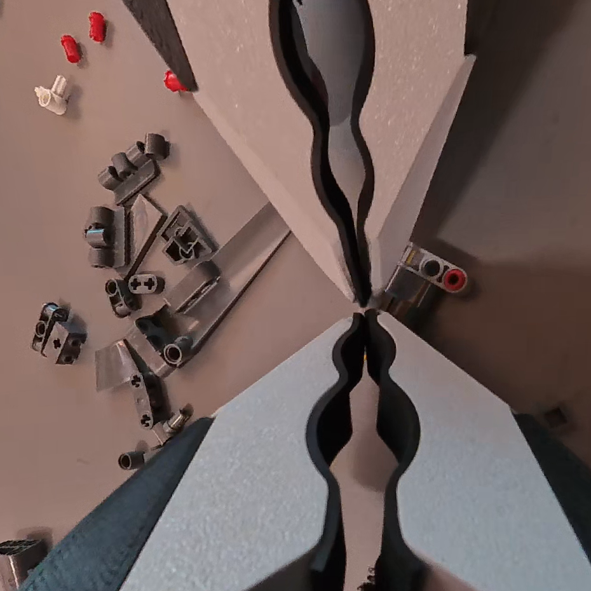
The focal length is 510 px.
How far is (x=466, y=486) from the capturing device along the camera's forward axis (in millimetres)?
74

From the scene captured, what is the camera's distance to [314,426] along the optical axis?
0.091 m

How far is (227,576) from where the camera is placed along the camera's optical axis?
0.210 feet

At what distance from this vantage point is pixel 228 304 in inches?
7.68

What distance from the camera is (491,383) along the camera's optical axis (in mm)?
144

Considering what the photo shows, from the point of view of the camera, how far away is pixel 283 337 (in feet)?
0.606

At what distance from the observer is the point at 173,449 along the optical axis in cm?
8.8

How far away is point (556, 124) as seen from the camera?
0.482 feet

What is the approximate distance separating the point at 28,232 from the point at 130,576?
0.231m

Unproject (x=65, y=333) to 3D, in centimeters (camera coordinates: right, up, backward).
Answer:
(-9.4, -1.9, -23.1)

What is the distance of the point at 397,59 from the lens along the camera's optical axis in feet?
0.358

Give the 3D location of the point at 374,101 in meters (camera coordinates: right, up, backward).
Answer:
(0.018, 0.039, -0.114)

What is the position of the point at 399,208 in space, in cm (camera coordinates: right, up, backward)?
(2.6, 1.9, -12.5)
